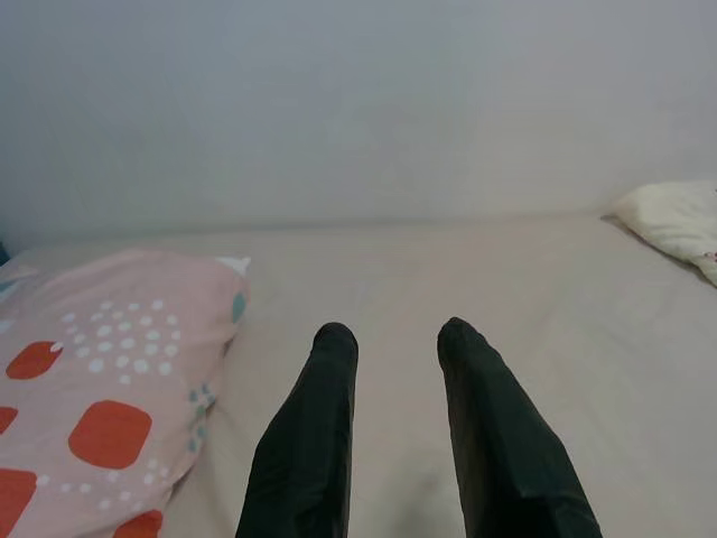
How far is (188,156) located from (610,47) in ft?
2.593

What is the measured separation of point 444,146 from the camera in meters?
0.877

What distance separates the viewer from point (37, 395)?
1.337ft

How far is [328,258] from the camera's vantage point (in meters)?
0.828

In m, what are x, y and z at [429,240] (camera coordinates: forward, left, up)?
(0.889, -0.132, 0.052)

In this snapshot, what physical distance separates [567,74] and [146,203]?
81.9 centimetres

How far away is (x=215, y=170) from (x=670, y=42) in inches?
34.36

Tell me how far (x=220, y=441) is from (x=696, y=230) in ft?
2.992

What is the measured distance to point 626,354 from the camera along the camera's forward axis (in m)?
0.648

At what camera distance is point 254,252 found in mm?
838

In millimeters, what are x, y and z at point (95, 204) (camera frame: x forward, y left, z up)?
(843, 492, 115)

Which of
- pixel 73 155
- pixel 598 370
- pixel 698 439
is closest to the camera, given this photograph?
pixel 698 439

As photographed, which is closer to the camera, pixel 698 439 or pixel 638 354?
pixel 698 439

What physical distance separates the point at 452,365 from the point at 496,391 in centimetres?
1.8

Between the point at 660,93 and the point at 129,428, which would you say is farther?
the point at 660,93

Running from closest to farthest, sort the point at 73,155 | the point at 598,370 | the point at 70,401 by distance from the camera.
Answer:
the point at 70,401, the point at 598,370, the point at 73,155

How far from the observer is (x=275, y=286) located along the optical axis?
0.759 meters

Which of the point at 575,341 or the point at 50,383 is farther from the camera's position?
the point at 575,341

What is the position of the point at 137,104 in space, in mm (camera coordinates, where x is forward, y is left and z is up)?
(780, 384, 277)

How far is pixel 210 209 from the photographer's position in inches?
34.42

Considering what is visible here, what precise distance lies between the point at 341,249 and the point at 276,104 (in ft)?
0.921

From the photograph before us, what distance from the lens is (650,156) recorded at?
961 millimetres

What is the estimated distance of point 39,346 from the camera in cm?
45.3
